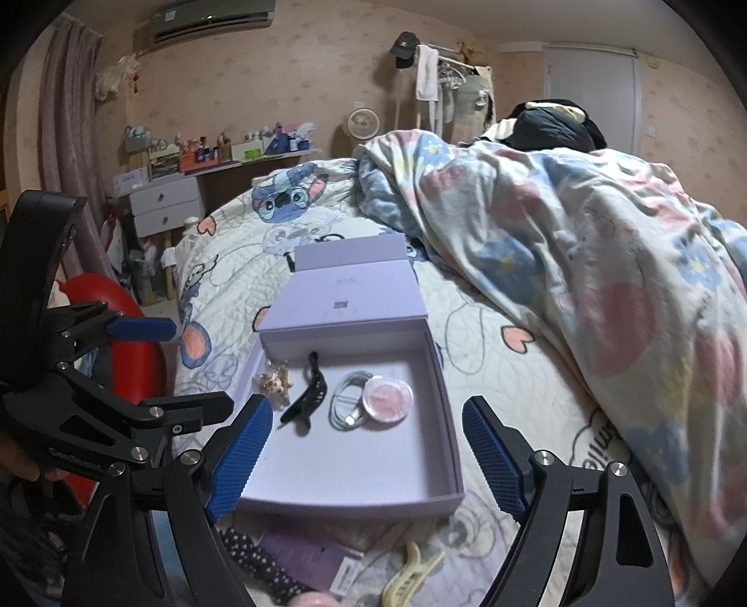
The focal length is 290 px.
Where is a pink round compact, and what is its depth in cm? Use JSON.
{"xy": [387, 399], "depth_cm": 30.4}
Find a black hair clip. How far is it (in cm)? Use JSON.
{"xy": [315, 395], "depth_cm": 31.8}
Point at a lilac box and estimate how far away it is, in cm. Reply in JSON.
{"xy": [351, 304], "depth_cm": 39.0}
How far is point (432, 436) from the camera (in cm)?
27.6
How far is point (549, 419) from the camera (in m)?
0.28
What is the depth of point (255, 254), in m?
0.61
